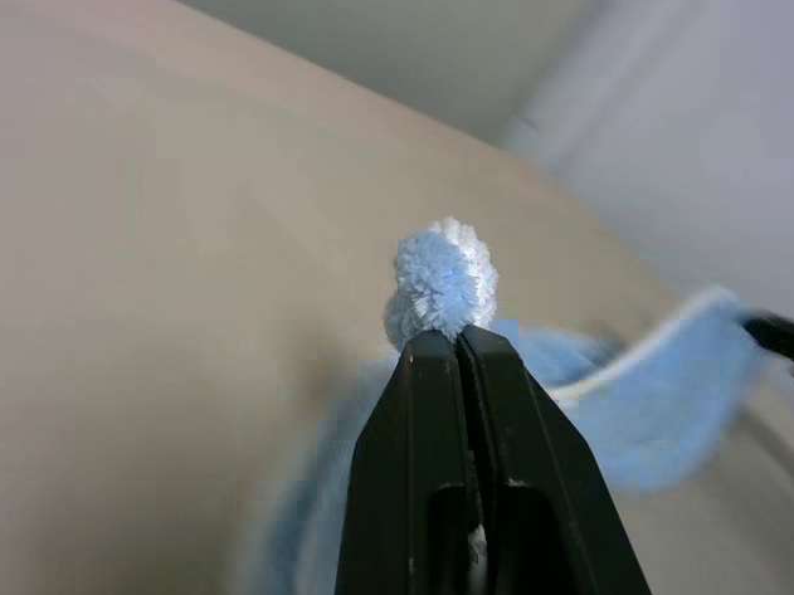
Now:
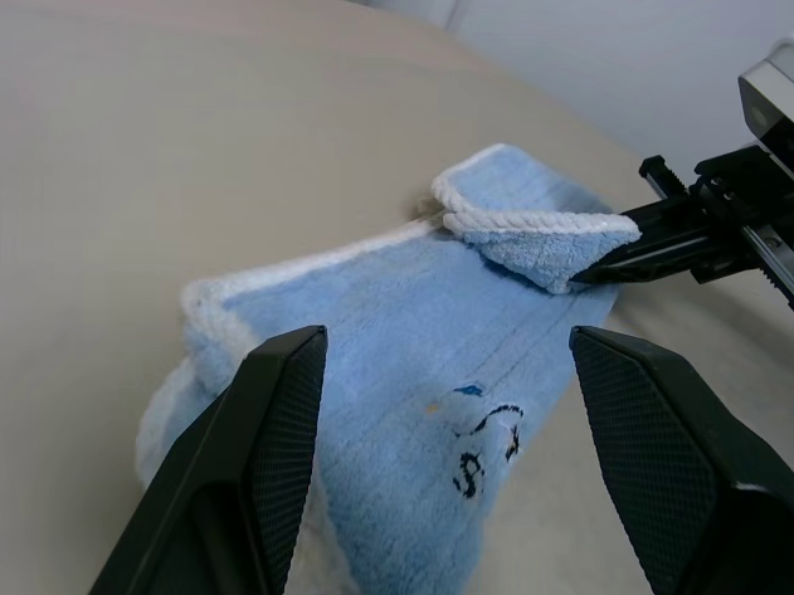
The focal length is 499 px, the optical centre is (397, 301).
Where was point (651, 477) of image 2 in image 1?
on the gripper
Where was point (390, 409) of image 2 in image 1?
hidden
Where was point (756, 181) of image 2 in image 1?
out of view
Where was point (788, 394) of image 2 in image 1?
out of view
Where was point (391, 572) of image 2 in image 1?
out of view
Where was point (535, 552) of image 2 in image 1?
out of view
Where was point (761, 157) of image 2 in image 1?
out of view
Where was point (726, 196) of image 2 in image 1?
out of view
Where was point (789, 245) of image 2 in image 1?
out of view
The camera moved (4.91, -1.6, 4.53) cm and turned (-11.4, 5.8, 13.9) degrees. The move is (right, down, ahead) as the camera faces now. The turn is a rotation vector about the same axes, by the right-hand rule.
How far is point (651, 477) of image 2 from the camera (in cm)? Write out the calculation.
Match in image 1: it moves with the camera, so can't triangulate
Estimated depth ≈ 7.3 cm
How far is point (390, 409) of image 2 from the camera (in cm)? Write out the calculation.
Match in image 1: hidden, so can't triangulate
Estimated depth ≈ 16.2 cm
